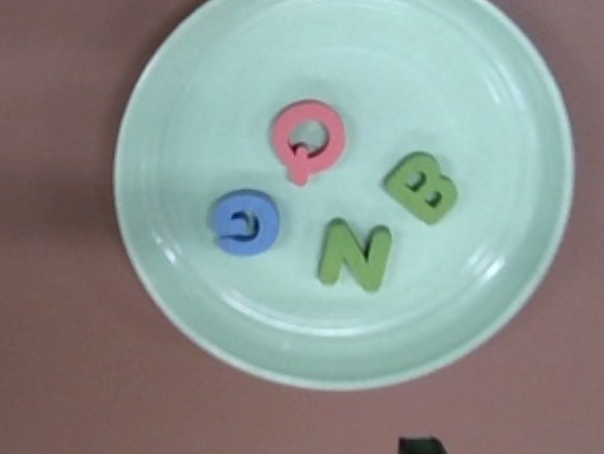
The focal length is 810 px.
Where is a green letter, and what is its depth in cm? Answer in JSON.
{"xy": [367, 263], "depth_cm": 37.5}
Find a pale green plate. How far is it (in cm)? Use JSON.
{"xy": [423, 65], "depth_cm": 35.3}
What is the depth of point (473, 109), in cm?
35.7
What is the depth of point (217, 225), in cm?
37.7
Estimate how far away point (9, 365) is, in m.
0.41
